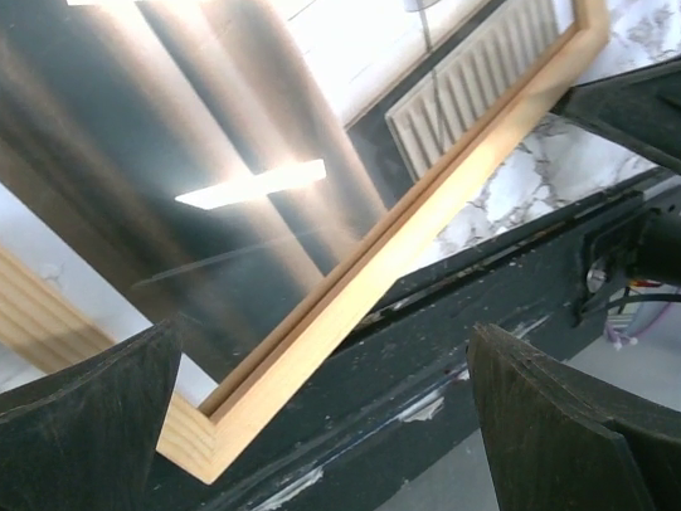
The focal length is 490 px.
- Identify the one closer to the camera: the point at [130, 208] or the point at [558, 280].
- the point at [130, 208]
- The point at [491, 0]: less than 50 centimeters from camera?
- yes
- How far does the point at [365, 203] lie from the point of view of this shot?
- ~23.1 centimeters
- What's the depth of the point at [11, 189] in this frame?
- ~14.6 centimeters
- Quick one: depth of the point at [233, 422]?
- ~20.0 centimeters
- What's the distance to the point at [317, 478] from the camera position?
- ~26.6 centimeters
